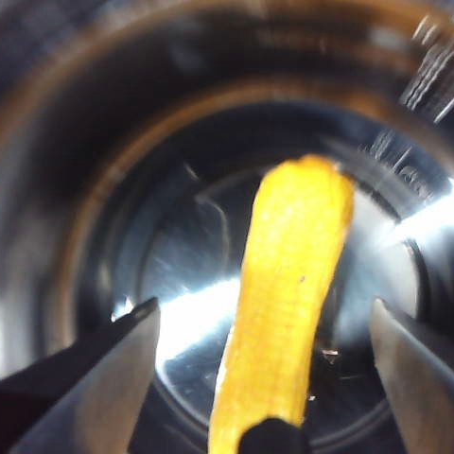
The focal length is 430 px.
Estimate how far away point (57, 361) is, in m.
0.089
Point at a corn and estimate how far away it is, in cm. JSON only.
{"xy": [287, 302], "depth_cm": 15.0}
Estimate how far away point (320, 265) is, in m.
0.154
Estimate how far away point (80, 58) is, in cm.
13.4
